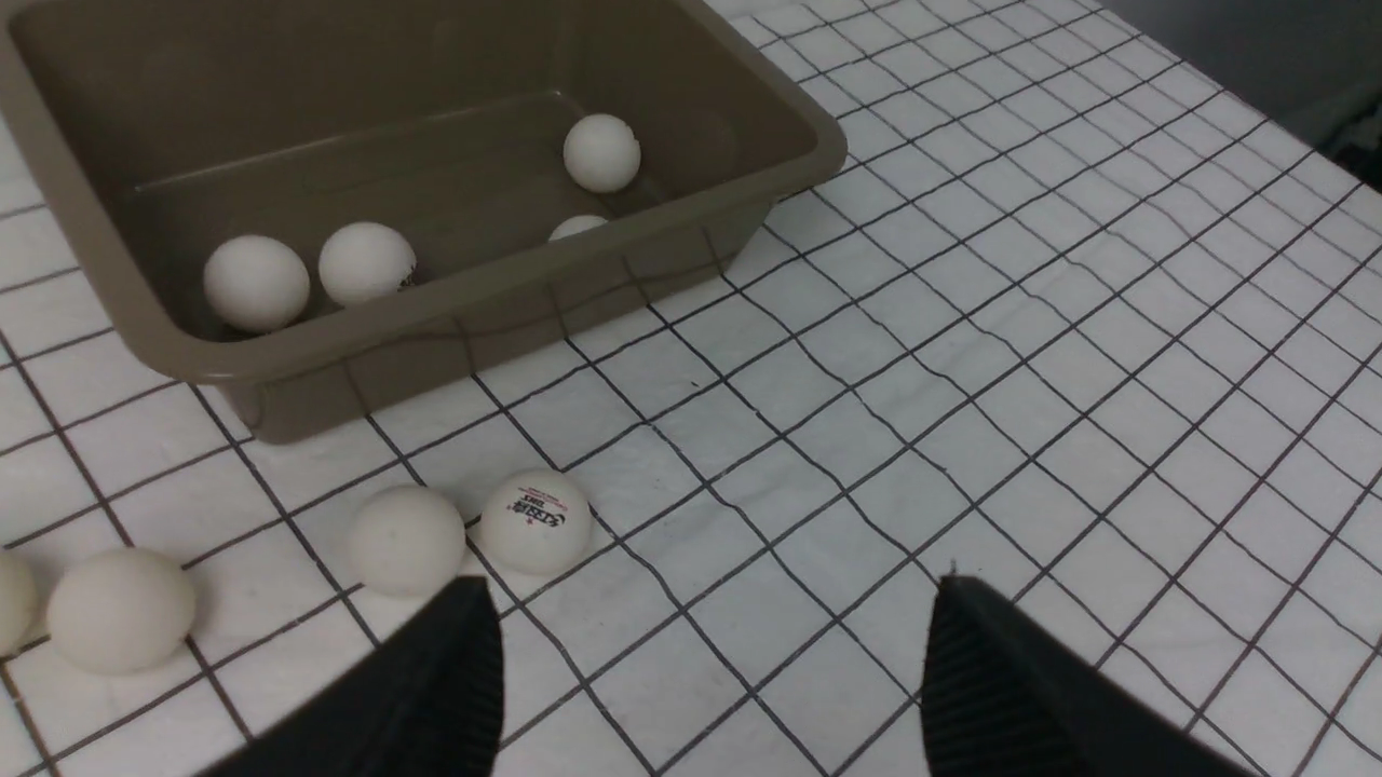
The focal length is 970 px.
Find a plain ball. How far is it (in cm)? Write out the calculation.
Pixel: (256, 282)
Opposite edges: (221, 319), (291, 248)
Apparent size = sqrt((291 - 221)**2 + (319 - 248)**2) = 100 px
Actual size ~ 4.1 cm
Distance from the camera = focal length * actual size / apparent size = 970 * 4.1 / 100 = 39.8 cm
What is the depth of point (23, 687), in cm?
31.6
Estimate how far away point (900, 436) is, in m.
0.473
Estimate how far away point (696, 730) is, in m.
0.357
